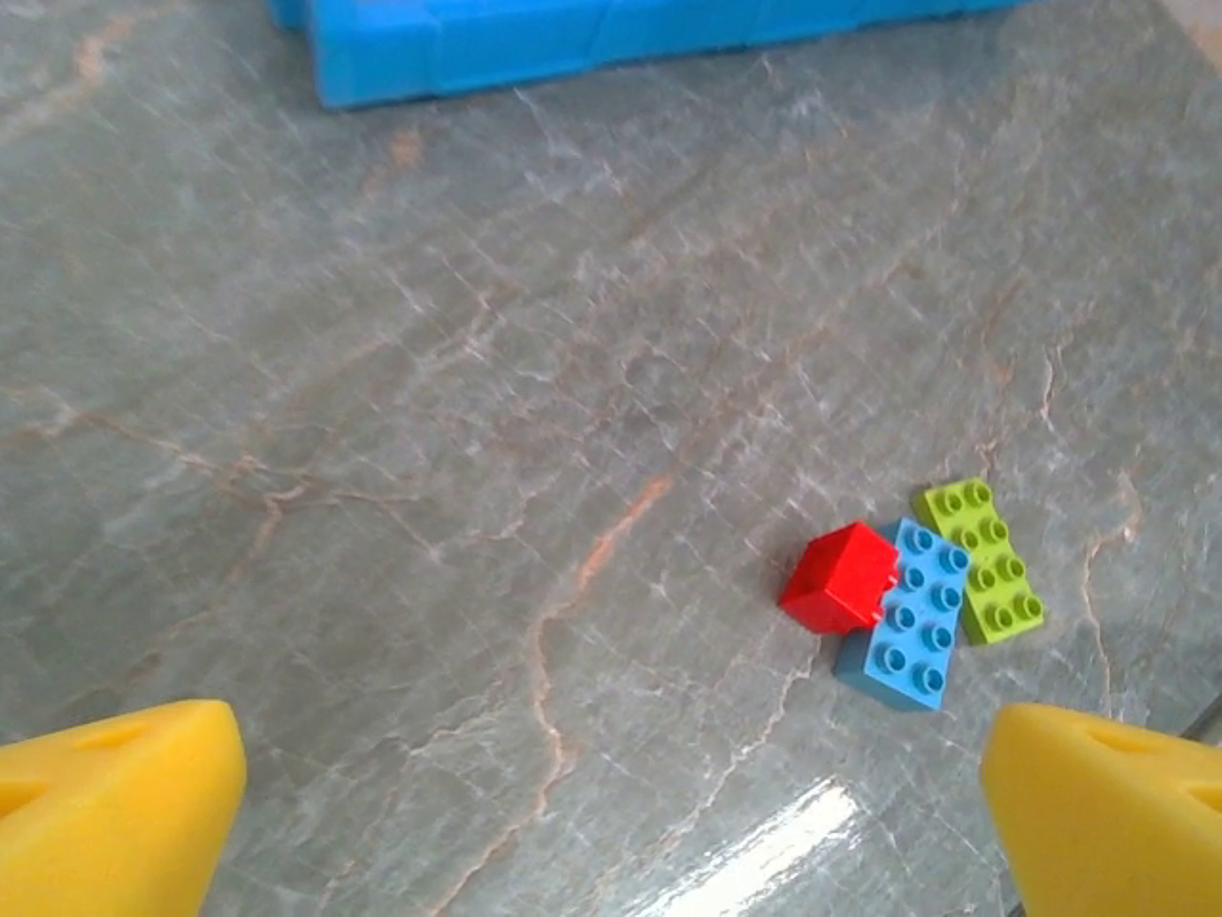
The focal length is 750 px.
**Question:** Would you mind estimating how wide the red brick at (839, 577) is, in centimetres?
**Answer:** Something like 3.4 centimetres.

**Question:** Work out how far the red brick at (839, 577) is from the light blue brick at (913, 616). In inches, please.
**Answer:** They're about 1.5 inches apart.

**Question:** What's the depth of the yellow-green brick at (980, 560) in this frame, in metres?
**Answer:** Depth: 0.300 metres.

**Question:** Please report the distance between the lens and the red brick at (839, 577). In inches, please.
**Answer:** Around 10.0 inches.

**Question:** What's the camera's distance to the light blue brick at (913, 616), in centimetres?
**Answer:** 26.6 centimetres.

